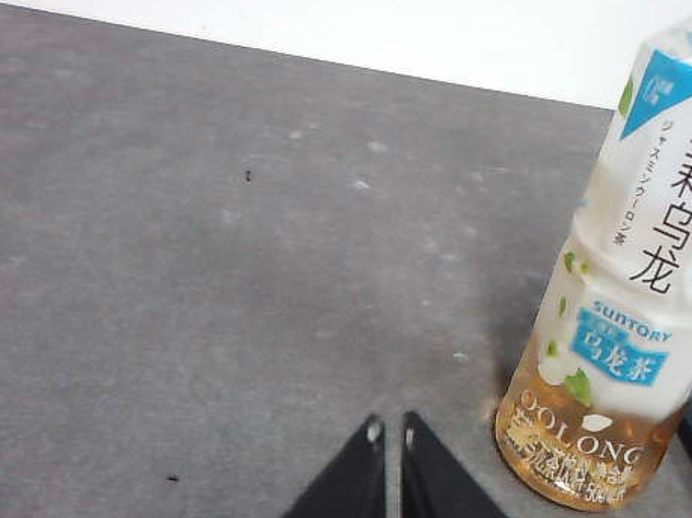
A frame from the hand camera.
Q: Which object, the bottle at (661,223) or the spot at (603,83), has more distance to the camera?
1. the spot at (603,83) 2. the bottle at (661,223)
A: 1
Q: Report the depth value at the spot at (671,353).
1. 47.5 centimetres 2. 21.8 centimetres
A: 2
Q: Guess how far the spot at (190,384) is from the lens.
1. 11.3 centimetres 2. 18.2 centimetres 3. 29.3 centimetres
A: 3
